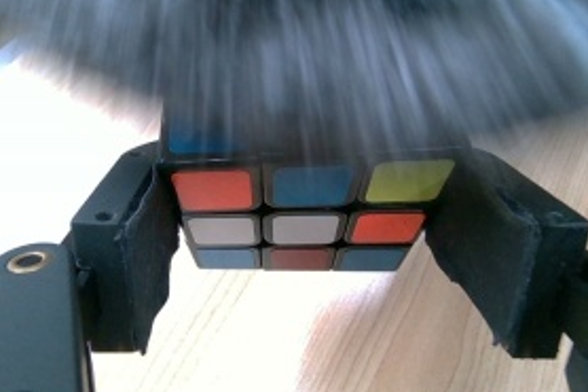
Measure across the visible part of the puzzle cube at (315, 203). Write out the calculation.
Real size ≈ 5.3 cm
Edges: (173, 190), (426, 214)
Size in the image = sqrt((426 - 173)^2 + (214 - 190)^2) = 254 px
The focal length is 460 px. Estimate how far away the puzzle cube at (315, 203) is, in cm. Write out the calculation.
Depth = focal length * real size / size in the image = 460 * 5.3 / 254 = 9.6 cm
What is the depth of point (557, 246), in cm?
6.8
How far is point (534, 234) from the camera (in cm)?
6.8
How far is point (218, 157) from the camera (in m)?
0.089
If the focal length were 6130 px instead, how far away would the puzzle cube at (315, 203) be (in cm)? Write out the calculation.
Depth = focal length * real size / size in the image = 6130 * 5.3 / 254 = 127.9 cm
